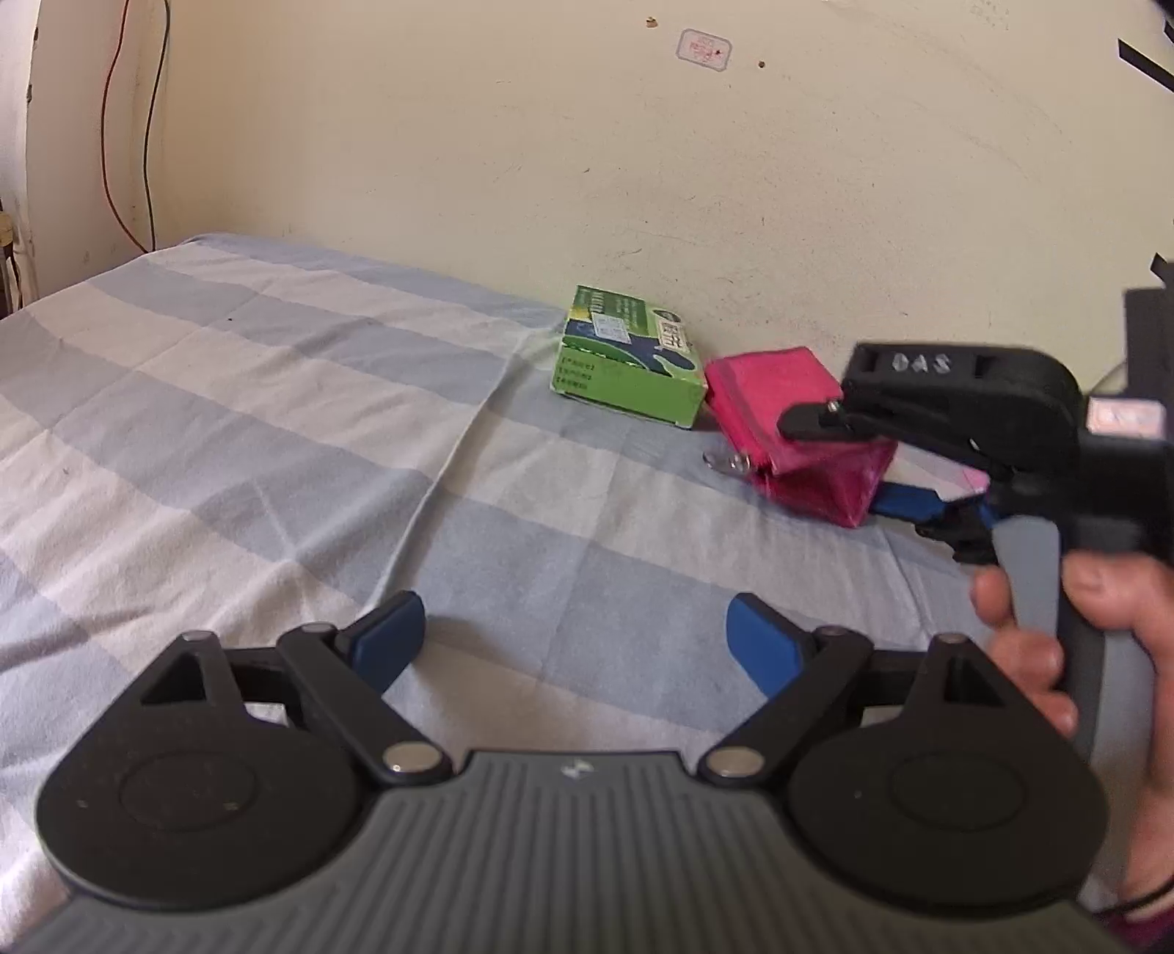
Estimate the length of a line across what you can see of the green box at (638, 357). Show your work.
Real size ~ 7.7 cm
Endpoints: (561, 336), (703, 375)
Apparent size = sqrt((703 - 561)**2 + (375 - 336)**2) = 147 px
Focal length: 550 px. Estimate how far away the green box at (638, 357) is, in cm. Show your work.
Depth = focal length * real size / apparent size = 550 * 7.7 / 147 = 28.8 cm
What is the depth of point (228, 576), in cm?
14.9
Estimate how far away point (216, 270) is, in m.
0.343
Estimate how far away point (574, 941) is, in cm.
3.5
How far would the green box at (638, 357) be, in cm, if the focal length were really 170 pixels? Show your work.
Depth = focal length * real size / apparent size = 170 * 7.7 / 147 = 8.9 cm
